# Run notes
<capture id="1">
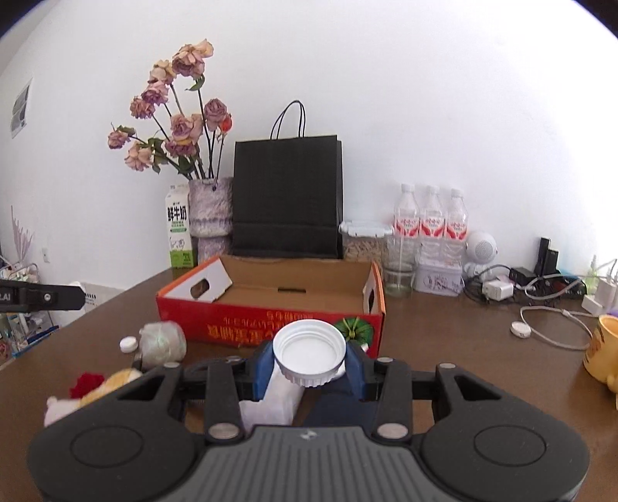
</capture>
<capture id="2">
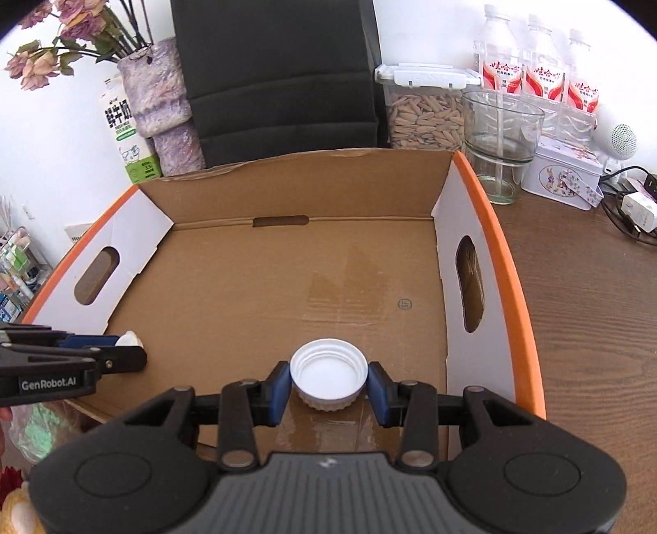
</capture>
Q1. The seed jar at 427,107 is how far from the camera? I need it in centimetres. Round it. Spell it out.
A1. Twenty-eight centimetres.

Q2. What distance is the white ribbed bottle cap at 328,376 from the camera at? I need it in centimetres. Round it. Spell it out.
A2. Fourteen centimetres.

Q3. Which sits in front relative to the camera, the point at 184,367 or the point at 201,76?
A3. The point at 184,367.

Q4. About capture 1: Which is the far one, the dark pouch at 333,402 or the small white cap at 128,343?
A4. The small white cap.

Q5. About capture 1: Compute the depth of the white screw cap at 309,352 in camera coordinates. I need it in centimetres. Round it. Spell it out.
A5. Fourteen centimetres.

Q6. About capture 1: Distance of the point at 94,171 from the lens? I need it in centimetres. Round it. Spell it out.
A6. Eighty-six centimetres.

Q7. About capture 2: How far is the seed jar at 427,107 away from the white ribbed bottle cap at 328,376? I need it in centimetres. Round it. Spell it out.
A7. Thirty centimetres.

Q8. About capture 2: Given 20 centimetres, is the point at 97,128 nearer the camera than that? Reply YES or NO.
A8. NO.

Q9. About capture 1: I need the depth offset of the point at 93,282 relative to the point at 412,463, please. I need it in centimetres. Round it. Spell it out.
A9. One hundred centimetres.

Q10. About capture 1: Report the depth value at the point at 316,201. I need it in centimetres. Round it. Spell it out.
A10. Sixty-one centimetres.

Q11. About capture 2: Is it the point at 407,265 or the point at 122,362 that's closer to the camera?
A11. The point at 122,362.

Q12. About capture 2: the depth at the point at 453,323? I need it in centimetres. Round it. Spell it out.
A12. Eighteen centimetres.

